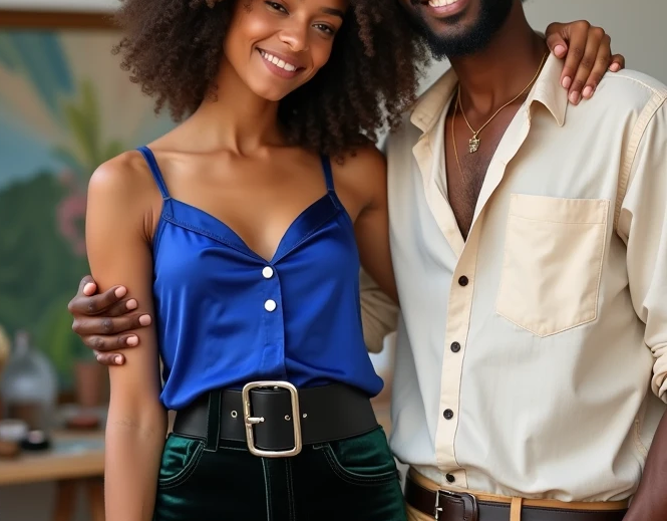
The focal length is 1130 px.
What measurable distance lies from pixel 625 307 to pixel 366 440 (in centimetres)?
46

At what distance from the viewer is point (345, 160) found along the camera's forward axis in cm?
198

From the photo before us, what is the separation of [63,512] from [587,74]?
2.32 m

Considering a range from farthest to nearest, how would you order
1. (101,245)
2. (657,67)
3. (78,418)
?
1. (657,67)
2. (78,418)
3. (101,245)

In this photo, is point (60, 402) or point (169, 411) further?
point (60, 402)

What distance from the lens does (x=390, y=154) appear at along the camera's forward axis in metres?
2.05

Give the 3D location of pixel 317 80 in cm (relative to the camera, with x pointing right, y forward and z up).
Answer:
(-3, 203, 32)

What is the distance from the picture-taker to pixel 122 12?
2.00m

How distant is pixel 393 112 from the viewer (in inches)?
80.8

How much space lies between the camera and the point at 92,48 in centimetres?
372

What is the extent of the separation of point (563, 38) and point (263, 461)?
0.86m

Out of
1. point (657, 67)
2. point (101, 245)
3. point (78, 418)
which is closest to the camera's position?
point (101, 245)

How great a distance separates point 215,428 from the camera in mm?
1692

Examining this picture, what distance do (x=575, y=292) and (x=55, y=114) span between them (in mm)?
2383

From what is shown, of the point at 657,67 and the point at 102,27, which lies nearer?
the point at 102,27

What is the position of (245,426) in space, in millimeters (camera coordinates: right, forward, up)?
(-131, 1688, -245)

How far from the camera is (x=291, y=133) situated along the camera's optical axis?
1974 millimetres

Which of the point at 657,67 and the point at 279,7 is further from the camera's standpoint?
the point at 657,67

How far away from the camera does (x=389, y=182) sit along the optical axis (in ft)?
6.61

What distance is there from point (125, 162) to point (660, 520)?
0.97 m

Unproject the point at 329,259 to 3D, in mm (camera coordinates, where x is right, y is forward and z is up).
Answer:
(-6, 1798, 2)

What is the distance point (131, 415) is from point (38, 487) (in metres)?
2.15

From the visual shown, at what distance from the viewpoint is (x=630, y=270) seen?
1.75 metres
